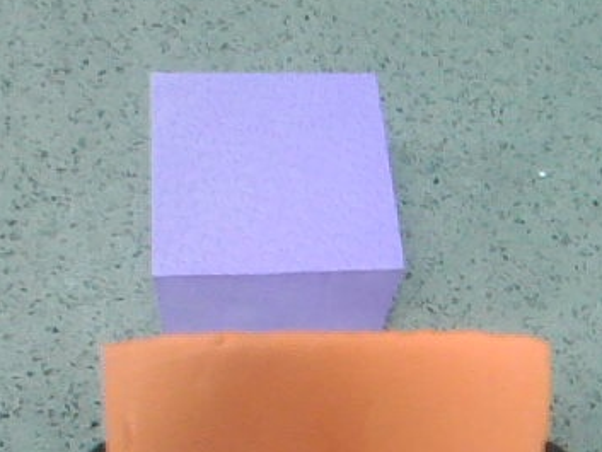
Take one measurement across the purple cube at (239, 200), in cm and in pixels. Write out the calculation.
Physical size ≈ 6.0 cm
Endpoints: (151, 202), (395, 199)
Size in the image = √((395 − 151)² + (202 − 199)²) = 244 px
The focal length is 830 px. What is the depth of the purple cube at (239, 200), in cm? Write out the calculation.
Distance = focal length × physical size / size in the image = 830 × 6.0 / 244 = 20.4 cm
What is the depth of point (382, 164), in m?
0.214
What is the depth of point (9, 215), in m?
0.265
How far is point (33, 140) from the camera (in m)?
0.278
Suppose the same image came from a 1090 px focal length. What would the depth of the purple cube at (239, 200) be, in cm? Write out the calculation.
Distance = focal length × physical size / size in the image = 1090 × 6.0 / 244 = 26.8 cm
